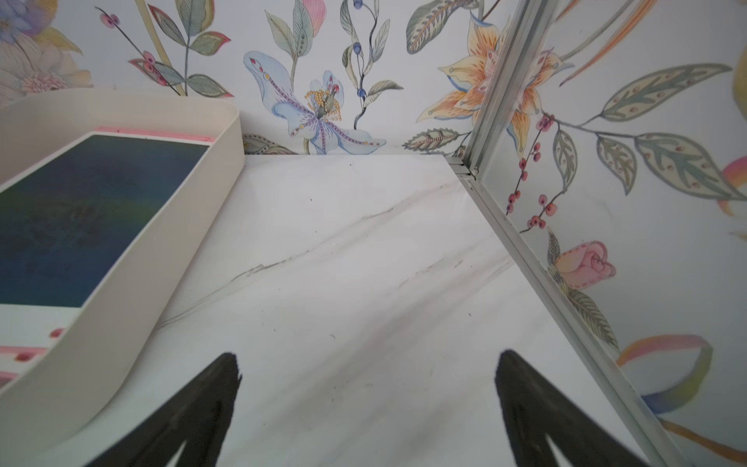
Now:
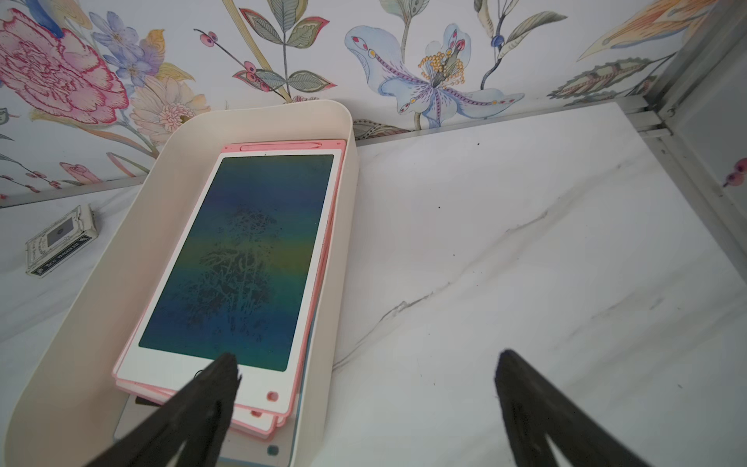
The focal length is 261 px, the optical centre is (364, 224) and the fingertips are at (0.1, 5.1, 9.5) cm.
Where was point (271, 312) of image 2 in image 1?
[91, 256]
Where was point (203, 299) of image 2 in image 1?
[0, 244]
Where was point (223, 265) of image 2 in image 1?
[46, 216]
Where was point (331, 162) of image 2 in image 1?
[206, 149]
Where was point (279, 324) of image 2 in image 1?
[95, 267]
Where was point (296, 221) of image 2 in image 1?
[158, 186]
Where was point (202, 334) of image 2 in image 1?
out of view
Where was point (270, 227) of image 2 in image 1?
[127, 188]
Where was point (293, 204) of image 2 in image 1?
[160, 174]
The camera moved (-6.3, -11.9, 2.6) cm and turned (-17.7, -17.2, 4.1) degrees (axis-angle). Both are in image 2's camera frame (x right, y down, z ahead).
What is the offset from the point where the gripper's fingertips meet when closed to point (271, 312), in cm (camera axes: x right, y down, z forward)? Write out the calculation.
Match in image 1: (91, 256)
Lens distortion: small
Corrected for the turn = (91, 256) rotated by (17.7, 17.2, -4.1) degrees = (218, 189)
Disparity in y = 189 - 312 = -123 px
Pixels from centre = 189 - 224 = -35 px
Depth = (focal length * move down - pixels from centre * move ahead) / disparity = (261 * (-11.9) - (-35) * 2.6) / (-123) = (-3105.9 - (-91)) / (-123) = -3014.9 / (-123) = 24.5 cm
Right of the camera ~ -8.8 cm
Down from the camera ~ 7.7 cm
From the fingertips = (right, down, depth) - fingertips = (-8.8, 7.7, 24.5) - (0.1, 5.1, 9.5) = (-8.9, 2.6, 15.0) cm
Would the fingertips close on that exact spot? no
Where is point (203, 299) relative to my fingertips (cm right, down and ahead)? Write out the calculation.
Match in image 1: (0, 244)
Lens distortion: small
Corrected for the turn = (0, 244) rotated by (17.7, 17.2, -4.1) degrees = (163, 185)
Disparity in y = 185 - 299 = -114 px
Pixels from centre = 185 - 224 = -39 px
Depth = (focal length * move down - pixels from centre * move ahead) / disparity = (261 * (-11.9) - (-39) * 2.6) / (-114) = (-3105.9 - (-101.4)) / (-114) = -3004.5 / (-114) = 26.4 cm
Right of the camera ~ -16.3 cm
Down from the camera ~ 7.1 cm
From the fingertips = (right, down, depth) - fingertips = (-16.3, 7.1, 26.4) - (0.1, 5.1, 9.5) = (-16.4, 2.0, 16.9) cm
Would the fingertips close on that exact spot? no
